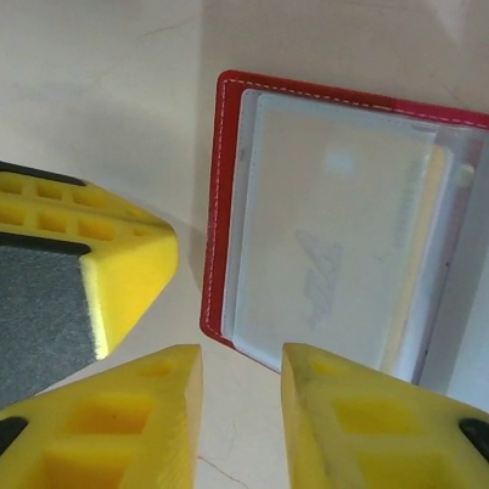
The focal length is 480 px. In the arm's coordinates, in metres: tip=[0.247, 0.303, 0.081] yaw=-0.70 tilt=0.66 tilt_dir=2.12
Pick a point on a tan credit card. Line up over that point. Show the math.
Tan credit card: at (421, 224)
Where the gripper would land: (359, 271)
Offset right in the picture ≈ 0.016 m
Offset up in the picture ≈ 0.017 m
Picture right, in the arm's axes = (cos(yaw), sin(yaw)) = (cos(-0.70), sin(-0.70)) = (0.765, -0.644)
Picture up, in the arm's axes = (-sin(yaw), cos(yaw)) = (0.644, 0.765)
Move = offset right * picture right + offset up * picture up = 0.016 * (0.765, -0.644) + 0.017 * (0.644, 0.765) = (0.023, 0.003) m
New position = tip + move = (0.247, 0.303) + (0.023, 0.003) = (0.270, 0.306) m
Distance to move = sqrt(0.023^2 + 0.003^2) = 0.023 m
Lined up already (within 0.02 m)? 0.023 >= 0.02, so no
